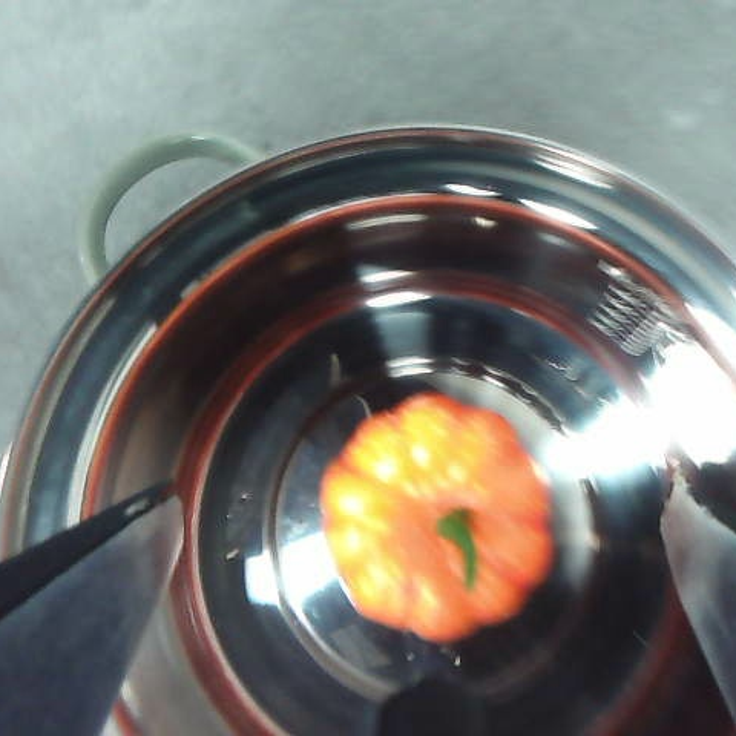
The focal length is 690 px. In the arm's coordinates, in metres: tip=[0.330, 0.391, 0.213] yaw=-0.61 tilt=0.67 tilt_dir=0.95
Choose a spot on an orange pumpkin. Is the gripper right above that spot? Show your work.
Orange pumpkin: pixel (436, 538)
Spot straight below the gripper: (418, 528)
Offset right in the picture ≈ 0.006 m
Offset up in the picture ≈ -0.003 m
Picture right, in the arm's axes = (cos(yaw), sin(yaw)) = (cos(-0.61), sin(-0.61)) = (0.820, -0.573)
Picture up, in the arm's axes = (-sin(yaw), cos(yaw)) = (0.573, 0.820)
Move = offset right * picture right + offset up * picture up = 0.006 * (0.820, -0.573) + (-0.003) * (0.573, 0.820) = (0.003, -0.006) m
Target = tip + move = (0.330, 0.391) + (0.003, -0.006) = (0.333, 0.385) m
Distance to move = sqrt(0.003^2 + (-0.006)^2) = 0.007 m
Lined up (within 0.02 m)? 0.007 < 0.02, so yes
